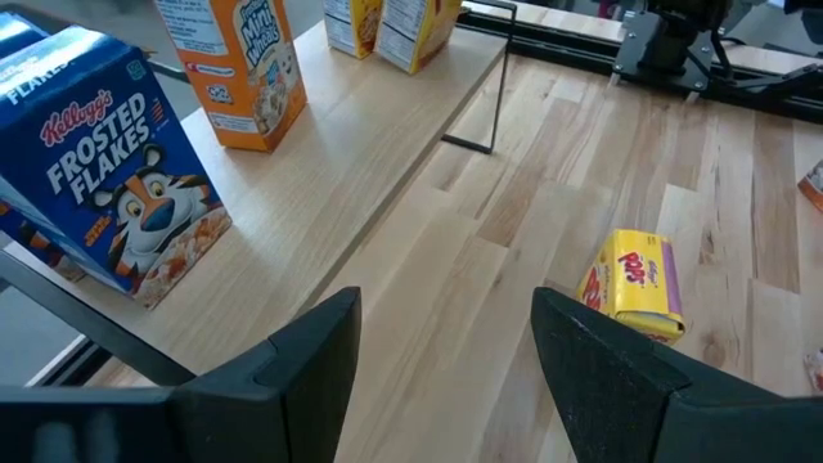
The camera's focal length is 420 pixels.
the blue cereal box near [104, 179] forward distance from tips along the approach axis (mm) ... 85
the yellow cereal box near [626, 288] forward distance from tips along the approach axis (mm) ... 138
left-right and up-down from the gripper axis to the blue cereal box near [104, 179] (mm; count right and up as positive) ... -149, 16
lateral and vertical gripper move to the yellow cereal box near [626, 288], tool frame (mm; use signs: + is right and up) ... 123, -66
